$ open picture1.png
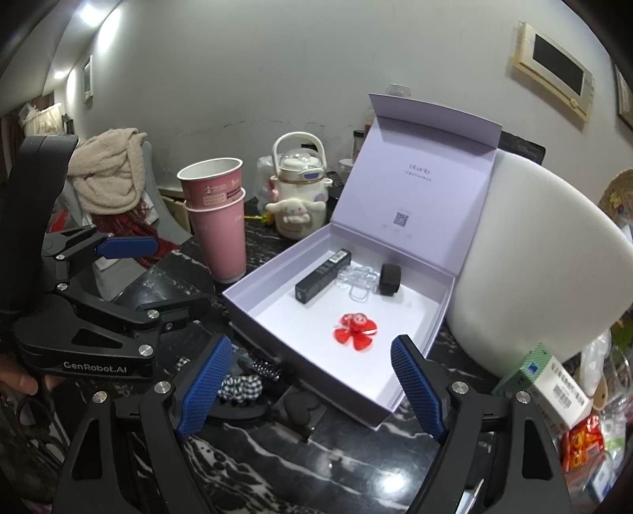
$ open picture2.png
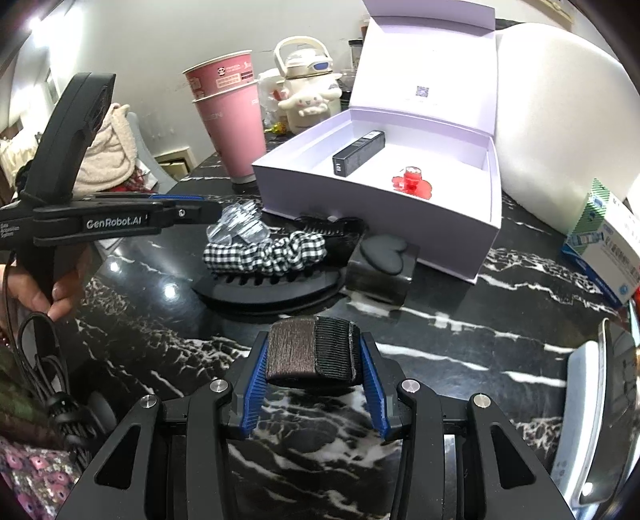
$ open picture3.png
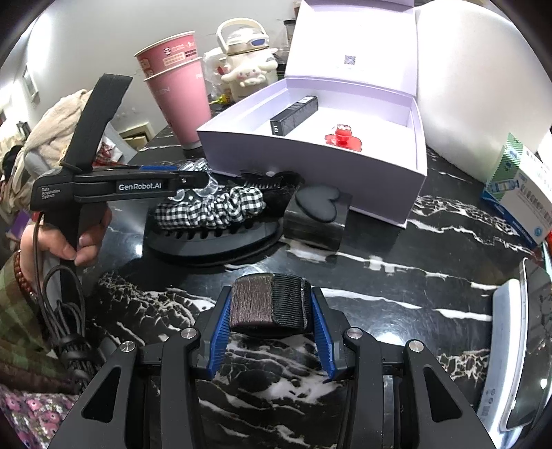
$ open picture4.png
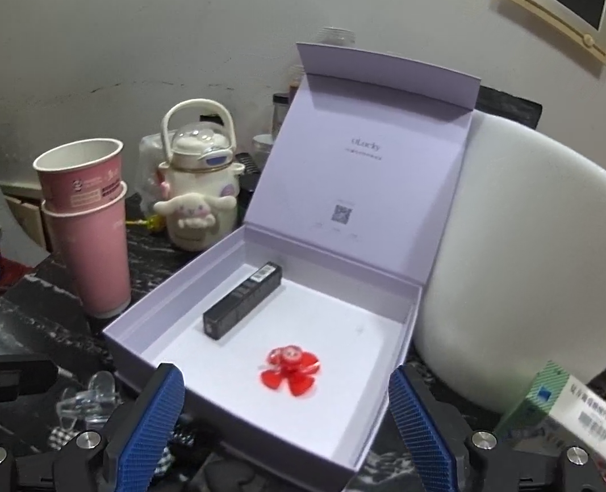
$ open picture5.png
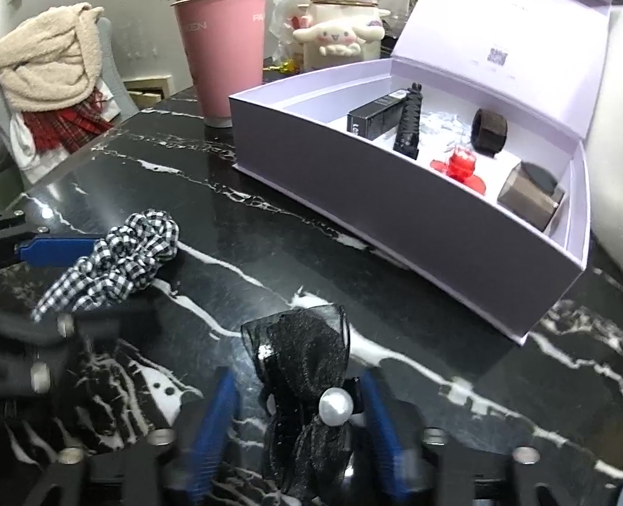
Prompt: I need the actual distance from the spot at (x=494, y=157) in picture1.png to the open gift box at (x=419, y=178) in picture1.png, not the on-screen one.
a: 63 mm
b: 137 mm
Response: b

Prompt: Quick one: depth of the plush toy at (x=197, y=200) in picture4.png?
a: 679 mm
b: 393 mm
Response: b

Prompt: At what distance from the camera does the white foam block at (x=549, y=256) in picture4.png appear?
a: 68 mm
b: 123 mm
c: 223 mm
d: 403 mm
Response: c

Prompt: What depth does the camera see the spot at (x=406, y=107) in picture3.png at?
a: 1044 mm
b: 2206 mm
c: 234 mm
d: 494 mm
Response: c

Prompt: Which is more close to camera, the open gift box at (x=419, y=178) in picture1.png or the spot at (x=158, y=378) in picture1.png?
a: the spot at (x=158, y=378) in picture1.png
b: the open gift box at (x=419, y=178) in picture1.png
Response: a

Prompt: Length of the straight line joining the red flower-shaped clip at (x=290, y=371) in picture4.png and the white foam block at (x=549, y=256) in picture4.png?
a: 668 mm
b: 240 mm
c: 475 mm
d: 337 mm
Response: b

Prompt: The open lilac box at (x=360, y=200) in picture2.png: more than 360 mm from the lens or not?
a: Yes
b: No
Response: b

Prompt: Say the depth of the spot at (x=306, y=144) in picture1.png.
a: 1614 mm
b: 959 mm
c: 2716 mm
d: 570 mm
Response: d

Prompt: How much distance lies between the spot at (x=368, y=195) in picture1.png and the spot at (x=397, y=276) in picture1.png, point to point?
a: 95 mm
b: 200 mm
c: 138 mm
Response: c

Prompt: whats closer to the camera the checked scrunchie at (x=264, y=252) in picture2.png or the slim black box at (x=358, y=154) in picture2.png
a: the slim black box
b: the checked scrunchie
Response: b

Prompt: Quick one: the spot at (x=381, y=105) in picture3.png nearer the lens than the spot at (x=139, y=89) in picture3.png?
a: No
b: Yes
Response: b

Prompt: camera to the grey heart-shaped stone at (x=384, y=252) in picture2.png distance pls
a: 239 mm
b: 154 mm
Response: b

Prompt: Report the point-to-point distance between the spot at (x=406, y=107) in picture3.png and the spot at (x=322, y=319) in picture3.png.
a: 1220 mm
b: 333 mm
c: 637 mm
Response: b

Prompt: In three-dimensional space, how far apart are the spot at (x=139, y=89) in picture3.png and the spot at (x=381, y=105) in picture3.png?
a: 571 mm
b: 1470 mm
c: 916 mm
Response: c

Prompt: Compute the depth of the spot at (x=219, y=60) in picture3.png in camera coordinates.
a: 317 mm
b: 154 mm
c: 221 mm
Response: a

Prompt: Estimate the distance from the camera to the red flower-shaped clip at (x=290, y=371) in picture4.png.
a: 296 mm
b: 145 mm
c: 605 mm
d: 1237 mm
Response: a

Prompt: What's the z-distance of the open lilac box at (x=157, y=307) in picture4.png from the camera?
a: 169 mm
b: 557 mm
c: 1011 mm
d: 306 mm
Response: d

